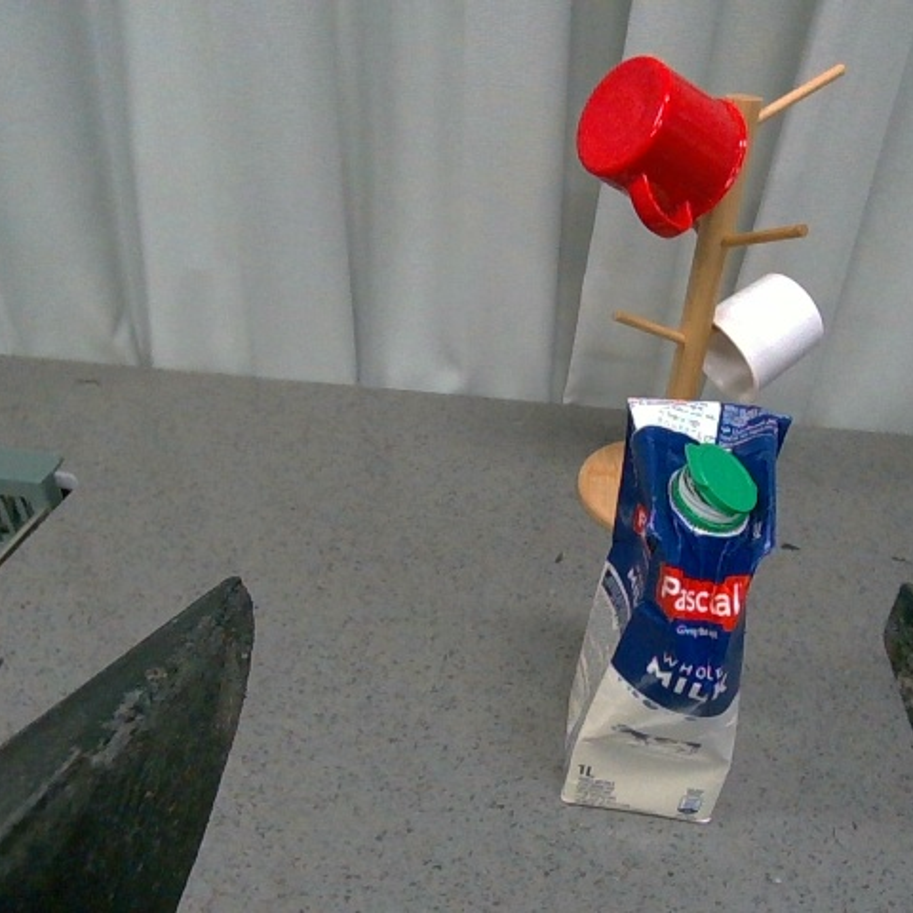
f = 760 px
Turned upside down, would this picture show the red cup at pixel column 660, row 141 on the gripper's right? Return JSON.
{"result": "no"}

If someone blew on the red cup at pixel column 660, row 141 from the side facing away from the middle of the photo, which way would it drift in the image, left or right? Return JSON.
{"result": "left"}

